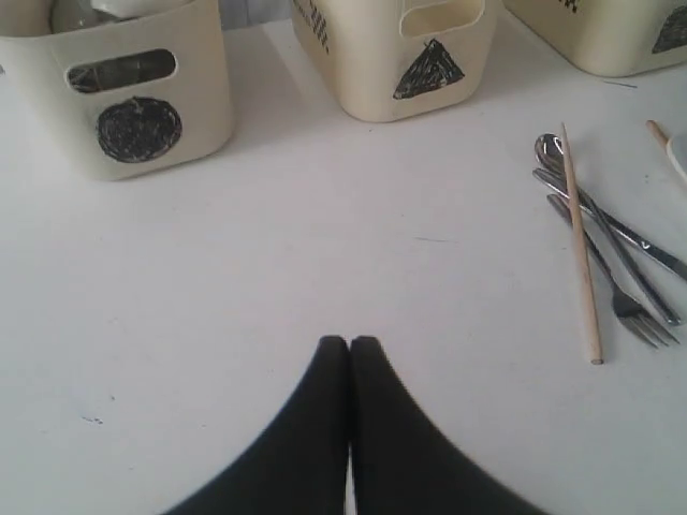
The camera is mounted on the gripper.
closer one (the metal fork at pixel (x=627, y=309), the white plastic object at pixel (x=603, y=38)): metal fork
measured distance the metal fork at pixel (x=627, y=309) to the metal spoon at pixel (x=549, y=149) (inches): 7
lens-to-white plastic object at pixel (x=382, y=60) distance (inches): 18
